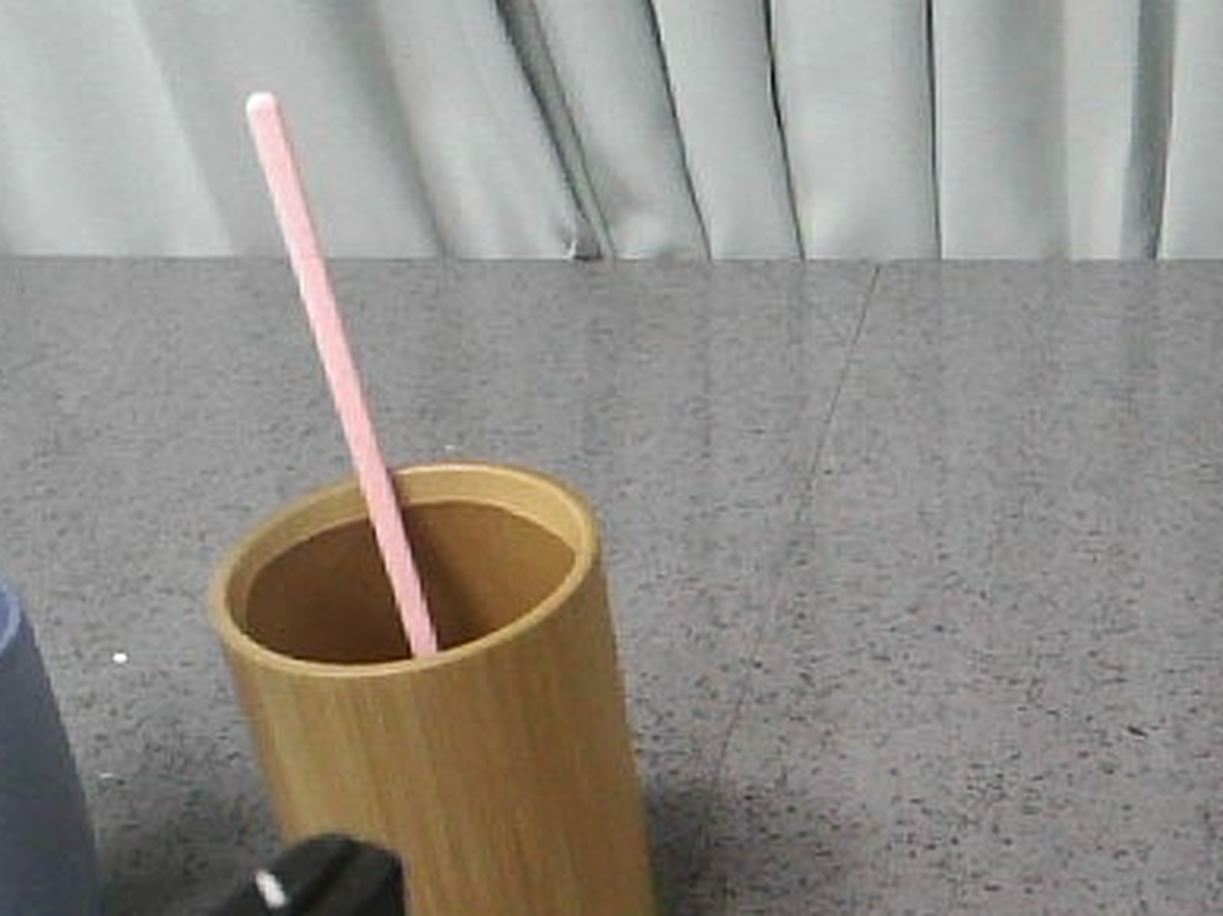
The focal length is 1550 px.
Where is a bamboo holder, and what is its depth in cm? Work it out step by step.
Position in the image: (478, 759)
Edge pixels: (289, 839), (628, 727)
Size in the image = sqrt((628 - 289)^2 + (839 - 727)^2) = 357 px
Real size: about 7.5 cm
Depth = focal length * real size / size in the image = 1550 * 7.5 / 357 = 32.6 cm
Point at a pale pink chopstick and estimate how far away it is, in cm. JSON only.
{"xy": [267, 127], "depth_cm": 34.6}
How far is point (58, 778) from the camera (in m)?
0.387
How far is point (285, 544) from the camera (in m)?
0.352
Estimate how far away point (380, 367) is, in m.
0.720
